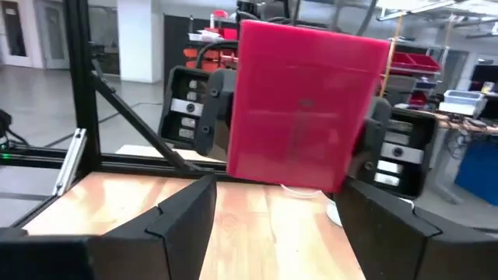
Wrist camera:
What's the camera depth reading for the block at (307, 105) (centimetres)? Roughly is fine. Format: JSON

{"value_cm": 8}

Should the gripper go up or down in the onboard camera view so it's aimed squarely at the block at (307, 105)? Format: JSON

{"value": "up"}

